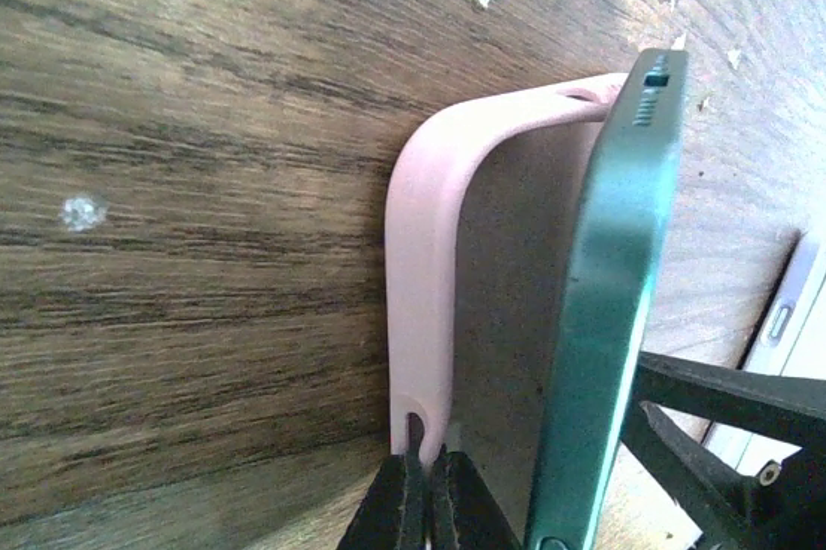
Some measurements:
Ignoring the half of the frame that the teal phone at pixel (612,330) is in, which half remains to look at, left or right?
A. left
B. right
A
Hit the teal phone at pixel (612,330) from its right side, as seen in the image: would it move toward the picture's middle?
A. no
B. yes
B
